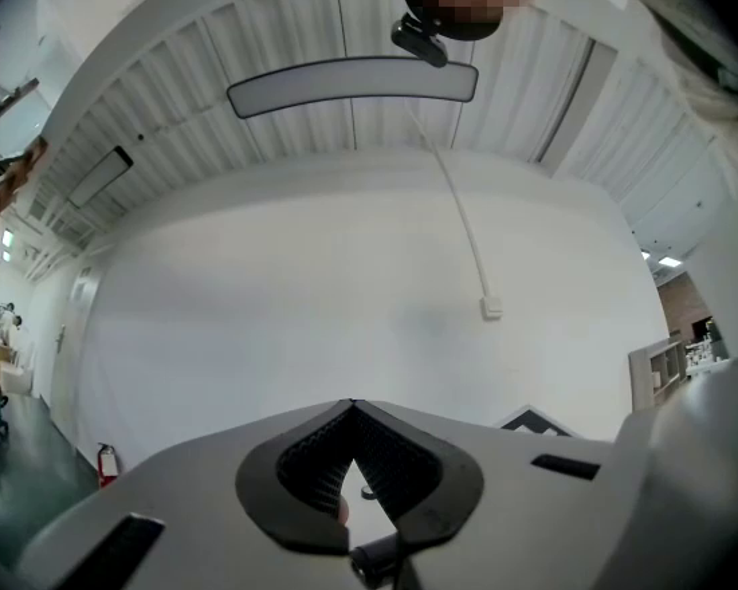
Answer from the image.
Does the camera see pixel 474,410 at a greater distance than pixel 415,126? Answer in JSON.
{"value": false}
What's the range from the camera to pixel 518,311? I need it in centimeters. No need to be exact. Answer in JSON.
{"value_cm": 80}
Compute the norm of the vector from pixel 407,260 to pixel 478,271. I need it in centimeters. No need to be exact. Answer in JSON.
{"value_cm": 33}
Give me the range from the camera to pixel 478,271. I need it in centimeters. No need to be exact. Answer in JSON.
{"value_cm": 88}
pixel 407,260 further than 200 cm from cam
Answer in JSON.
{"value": false}
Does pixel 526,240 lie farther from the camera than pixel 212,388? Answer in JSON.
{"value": true}
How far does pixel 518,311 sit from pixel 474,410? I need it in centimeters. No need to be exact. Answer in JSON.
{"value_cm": 47}
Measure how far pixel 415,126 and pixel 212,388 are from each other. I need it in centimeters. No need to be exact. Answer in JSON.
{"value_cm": 189}
